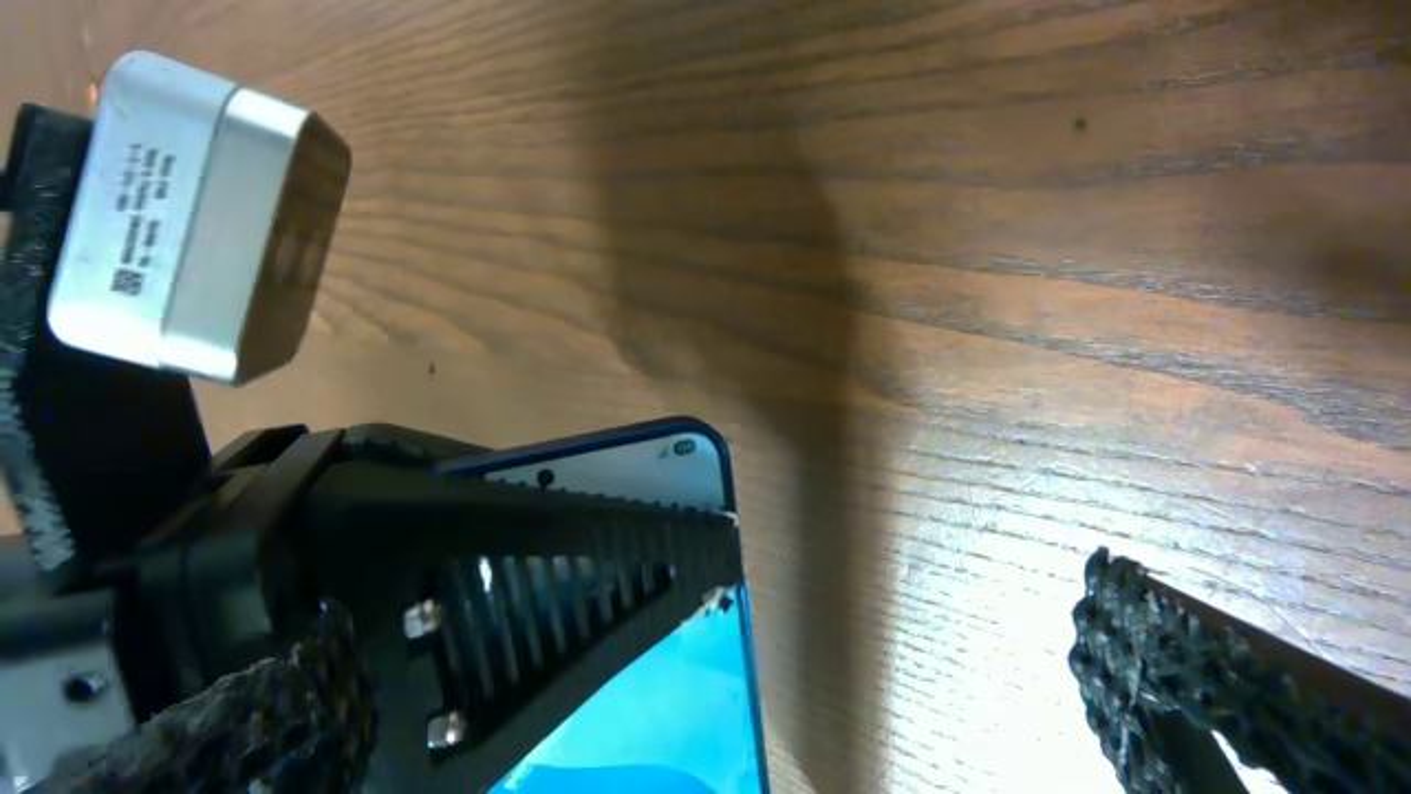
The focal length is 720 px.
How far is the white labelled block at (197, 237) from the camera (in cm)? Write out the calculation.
True size ≈ 4.2 cm
Edge pixels: (164, 367), (237, 85)
Size in pixels = √((237 − 164)² + (367 − 85)²) = 291 px
Distance from the camera = focal length × true size / size in pixels = 720 × 4.2 / 291 = 10.4 cm
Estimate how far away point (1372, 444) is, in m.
0.118
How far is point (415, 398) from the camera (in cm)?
34.5
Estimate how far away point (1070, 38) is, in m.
0.138
